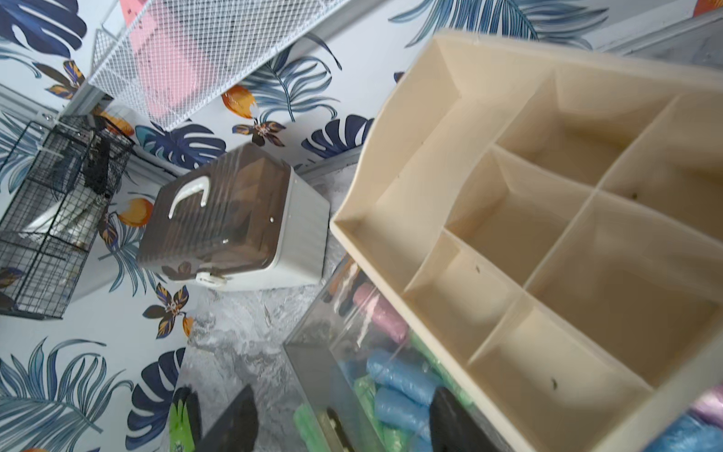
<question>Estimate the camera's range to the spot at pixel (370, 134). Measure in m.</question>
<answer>Depth: 0.232 meters.</answer>
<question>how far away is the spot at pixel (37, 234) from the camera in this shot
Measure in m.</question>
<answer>Looks like 0.501 meters.</answer>
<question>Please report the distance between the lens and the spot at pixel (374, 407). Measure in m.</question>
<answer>Somewhere near 0.409 meters.</answer>
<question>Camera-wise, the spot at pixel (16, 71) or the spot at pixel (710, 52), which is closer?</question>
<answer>The spot at pixel (710, 52) is closer.</answer>
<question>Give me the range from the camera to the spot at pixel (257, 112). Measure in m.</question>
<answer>I'd estimate 0.627 meters.</answer>
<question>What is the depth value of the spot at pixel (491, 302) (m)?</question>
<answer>Approximately 0.190 meters.</answer>
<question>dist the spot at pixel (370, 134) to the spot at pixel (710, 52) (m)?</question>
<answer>About 0.446 meters, straight-line.</answer>
